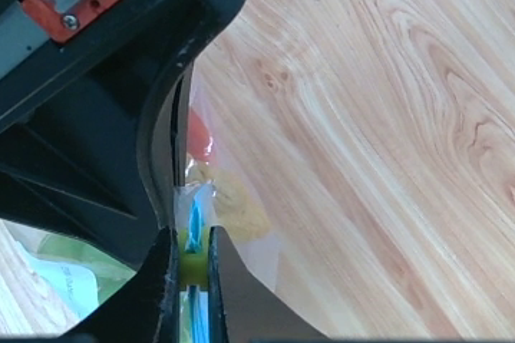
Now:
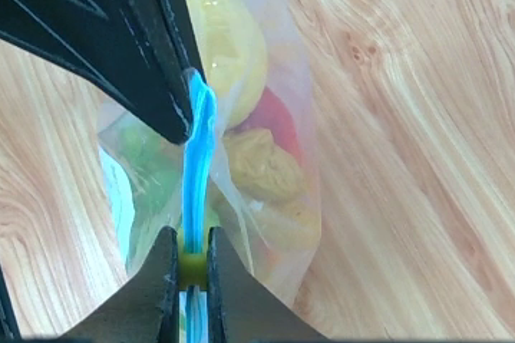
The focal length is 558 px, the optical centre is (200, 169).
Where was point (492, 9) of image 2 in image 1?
[393, 25]
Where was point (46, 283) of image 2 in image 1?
out of view
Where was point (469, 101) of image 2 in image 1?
[382, 121]
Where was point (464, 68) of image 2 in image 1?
[373, 88]
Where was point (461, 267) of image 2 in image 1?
[393, 290]
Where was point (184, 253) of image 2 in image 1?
on the gripper
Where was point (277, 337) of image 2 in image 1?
on the gripper
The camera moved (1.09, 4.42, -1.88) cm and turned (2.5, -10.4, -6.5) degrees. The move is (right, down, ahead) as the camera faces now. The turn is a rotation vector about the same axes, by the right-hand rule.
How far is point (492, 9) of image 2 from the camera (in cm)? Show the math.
In image 1: (393, 25)
Lens distortion: small
Without the rotation = (393, 25) rotated by (-2.5, 10.4, 6.5) degrees = (528, 70)
Disparity in y = 70 - 9 = 61 px
Pixels from centre = 70 - 169 = -99 px
Depth = (focal length · move down - pixels from centre · move ahead) / disparity = (558 · 4.42 - (-99) · (-1.88)) / 61 = (2466.36 - 186.12) / 61 = 2280.24 / 61 = 37.4 cm
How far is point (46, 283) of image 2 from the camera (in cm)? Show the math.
In image 1: out of view, so can't triangulate
Depth by eye ≈ 34.5 cm
